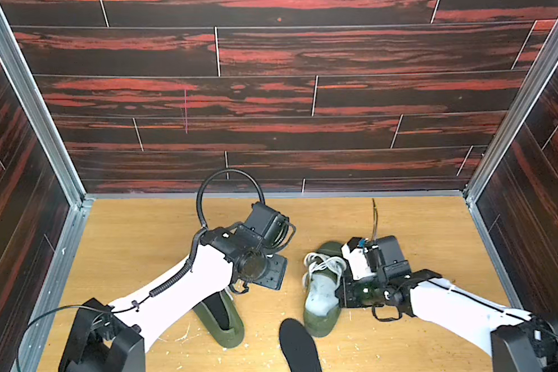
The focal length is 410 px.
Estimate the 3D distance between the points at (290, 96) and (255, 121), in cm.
11.1
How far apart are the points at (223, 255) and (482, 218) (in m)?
0.960
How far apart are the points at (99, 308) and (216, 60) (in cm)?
65.0
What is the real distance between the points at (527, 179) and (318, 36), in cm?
61.5
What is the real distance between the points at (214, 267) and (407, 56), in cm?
68.6
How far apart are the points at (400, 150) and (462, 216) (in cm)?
27.1
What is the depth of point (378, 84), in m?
0.967
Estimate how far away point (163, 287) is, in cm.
53.1
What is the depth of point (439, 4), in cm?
83.4
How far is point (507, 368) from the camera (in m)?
0.479
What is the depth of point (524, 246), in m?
1.020
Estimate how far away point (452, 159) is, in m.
1.163
